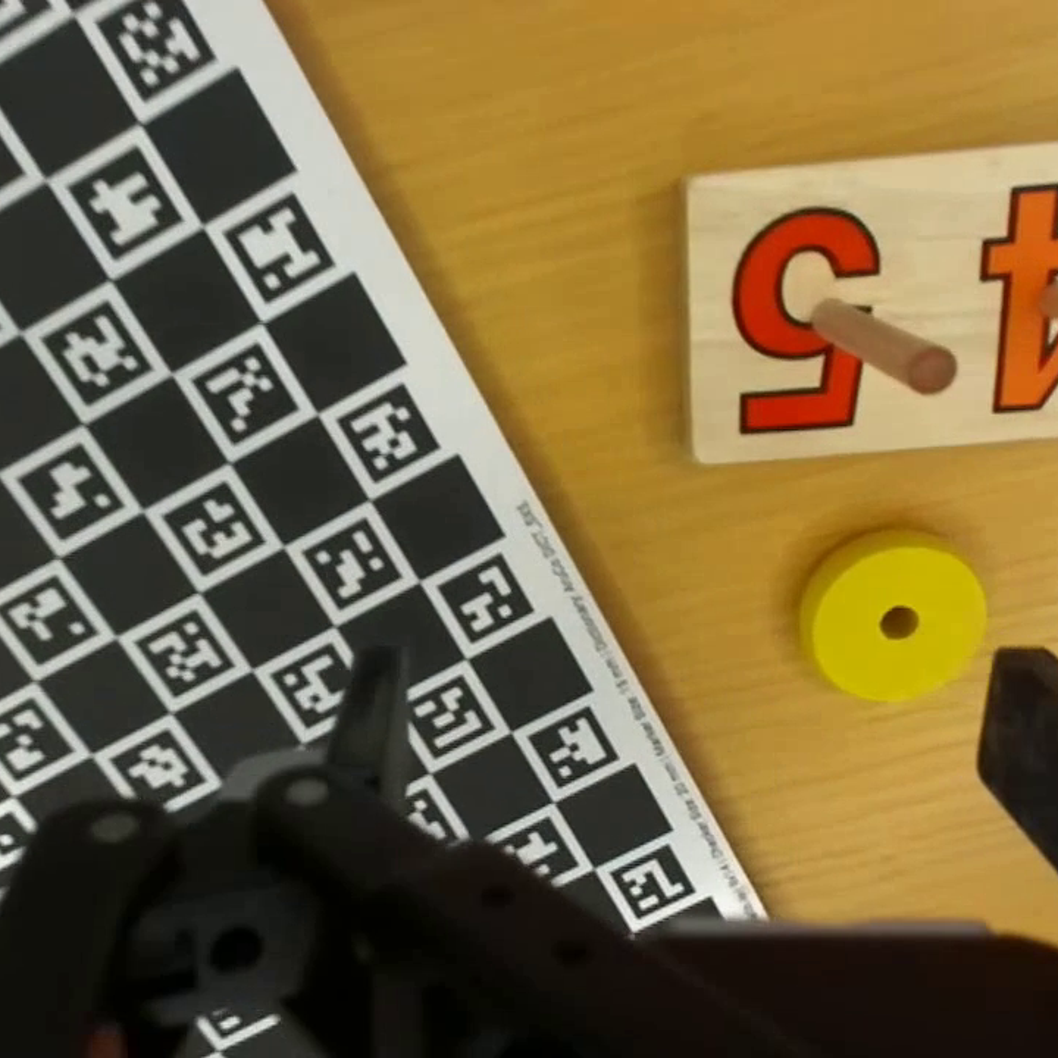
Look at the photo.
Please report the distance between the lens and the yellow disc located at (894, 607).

Around 23 centimeters.

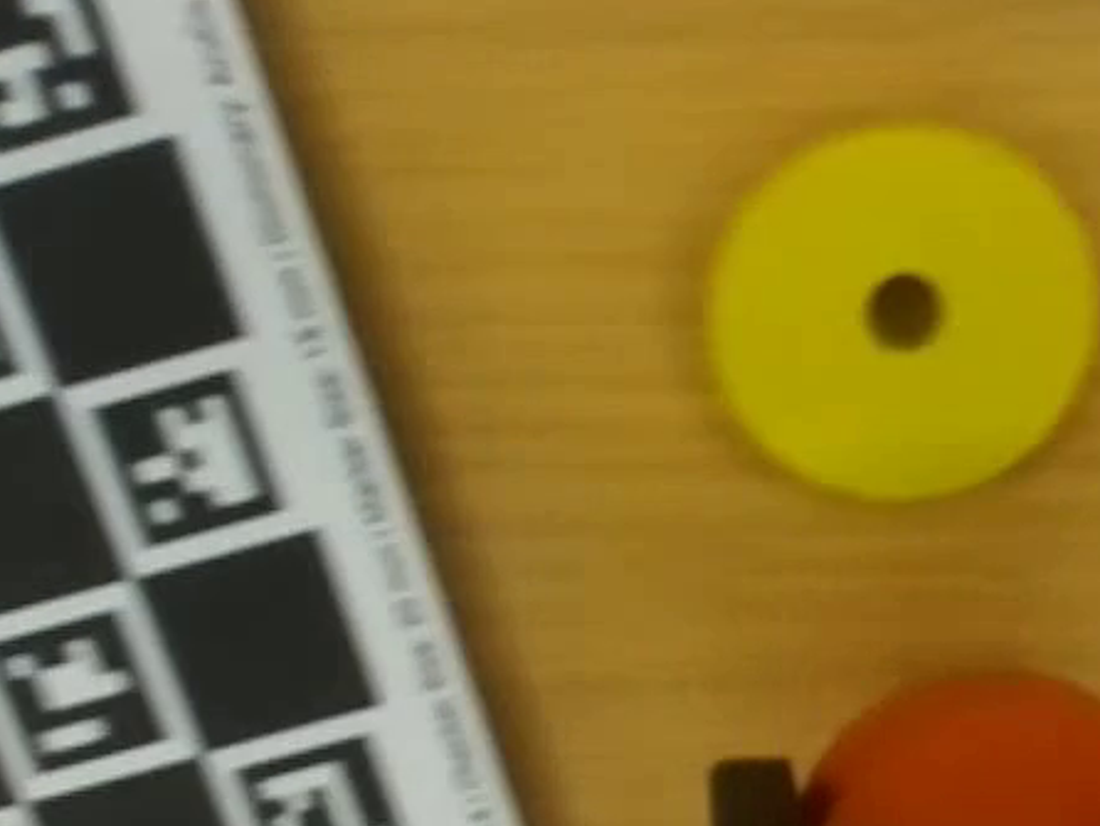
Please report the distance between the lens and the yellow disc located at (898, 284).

Around 17 centimeters.

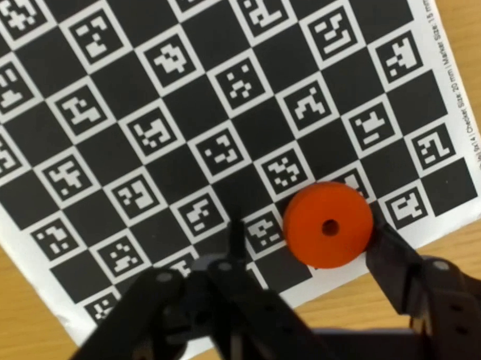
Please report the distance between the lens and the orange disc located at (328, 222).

Around 16 centimeters.

